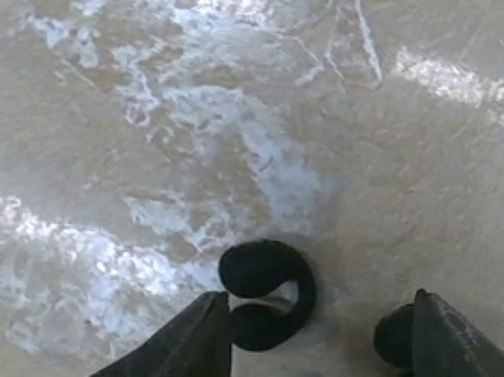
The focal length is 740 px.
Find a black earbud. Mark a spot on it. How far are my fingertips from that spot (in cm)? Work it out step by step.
Where the fingertips would meet: at (319, 309), depth ≈ 14.9 cm
Black earbud: at (256, 265), depth ≈ 17.0 cm
Forward = object depth - fingertip depth = 17.0 - 14.9 = 2.1 cm
Right of the fingertips ≈ -1.5 cm
Down from the fingertips ≈ -0.7 cm
Distance = √(forward² + right² + down²) = √(2.1² + (-1.5)² + (-0.7)²) = 2.7 cm
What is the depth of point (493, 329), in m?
0.18
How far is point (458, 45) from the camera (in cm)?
17.0
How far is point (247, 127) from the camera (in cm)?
17.8
